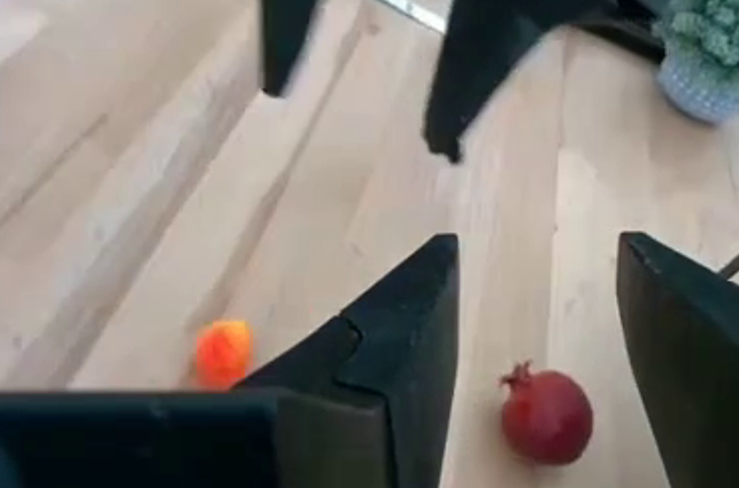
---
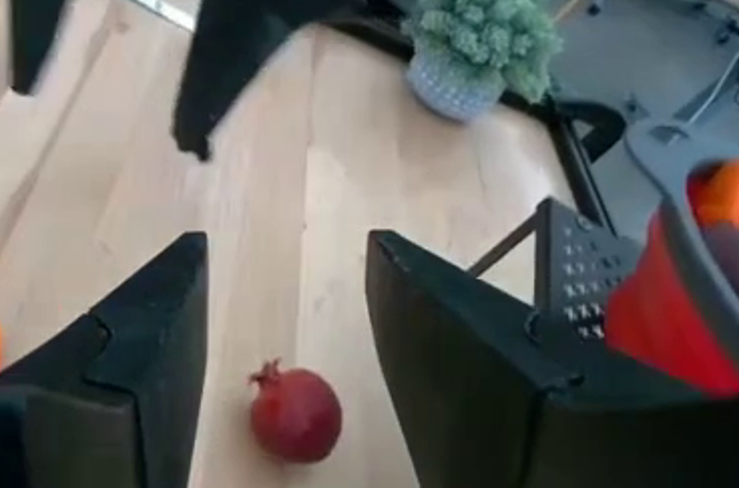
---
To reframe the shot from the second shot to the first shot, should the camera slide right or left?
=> Left
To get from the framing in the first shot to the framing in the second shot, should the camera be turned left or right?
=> Right
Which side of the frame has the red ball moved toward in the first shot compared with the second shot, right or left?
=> Right
